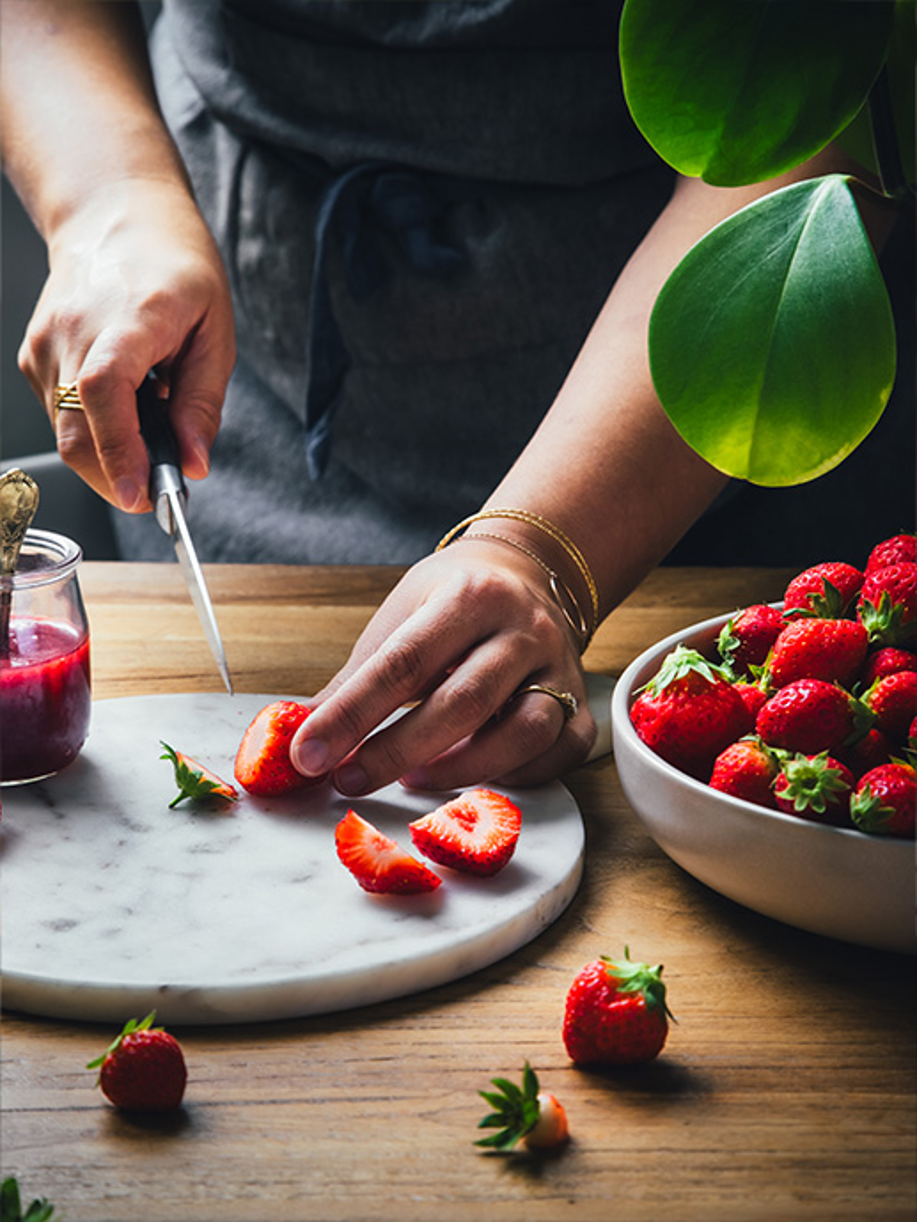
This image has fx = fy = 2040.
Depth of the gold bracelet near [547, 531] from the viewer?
Roughly 86.0 cm
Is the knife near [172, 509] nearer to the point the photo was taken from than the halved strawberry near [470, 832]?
No
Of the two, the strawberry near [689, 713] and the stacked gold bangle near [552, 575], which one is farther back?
The stacked gold bangle
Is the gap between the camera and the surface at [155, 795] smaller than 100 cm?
Yes
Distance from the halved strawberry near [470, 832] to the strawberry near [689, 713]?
Roughly 9.2 cm
